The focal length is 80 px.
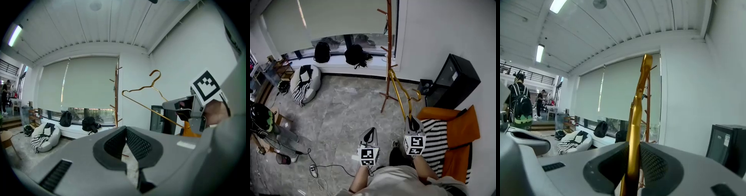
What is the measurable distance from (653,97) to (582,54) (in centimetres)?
278.7

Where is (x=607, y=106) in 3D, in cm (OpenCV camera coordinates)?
(-41.0, 23.8, 208.4)

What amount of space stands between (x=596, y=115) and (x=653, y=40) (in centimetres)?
251.0

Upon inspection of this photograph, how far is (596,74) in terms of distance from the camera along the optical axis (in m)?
2.724

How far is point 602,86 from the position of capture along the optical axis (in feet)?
7.792

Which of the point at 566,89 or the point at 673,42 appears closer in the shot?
the point at 673,42

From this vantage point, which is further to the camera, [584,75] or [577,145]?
[584,75]

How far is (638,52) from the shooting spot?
5.834 ft

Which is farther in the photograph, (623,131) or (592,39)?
(592,39)

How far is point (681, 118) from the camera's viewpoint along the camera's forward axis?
95.1cm

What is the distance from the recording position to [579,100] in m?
3.108

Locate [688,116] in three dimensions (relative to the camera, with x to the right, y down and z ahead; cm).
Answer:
(100.5, 27.9, 88.9)

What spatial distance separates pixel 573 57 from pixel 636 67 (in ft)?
8.413

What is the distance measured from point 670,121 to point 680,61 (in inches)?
44.21

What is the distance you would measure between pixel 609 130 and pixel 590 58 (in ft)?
8.649

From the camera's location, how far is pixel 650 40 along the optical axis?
4.774 ft

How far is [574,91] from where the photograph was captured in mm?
3330

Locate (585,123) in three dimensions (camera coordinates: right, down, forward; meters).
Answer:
(-1.465, 0.967, 2.737)

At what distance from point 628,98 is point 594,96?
1343 mm

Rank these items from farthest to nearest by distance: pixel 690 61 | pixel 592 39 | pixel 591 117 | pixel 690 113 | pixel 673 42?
pixel 591 117, pixel 592 39, pixel 673 42, pixel 690 61, pixel 690 113

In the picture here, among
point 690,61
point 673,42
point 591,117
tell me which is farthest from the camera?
point 591,117

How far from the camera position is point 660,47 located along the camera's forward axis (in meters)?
1.450

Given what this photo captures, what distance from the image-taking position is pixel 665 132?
104.2 cm
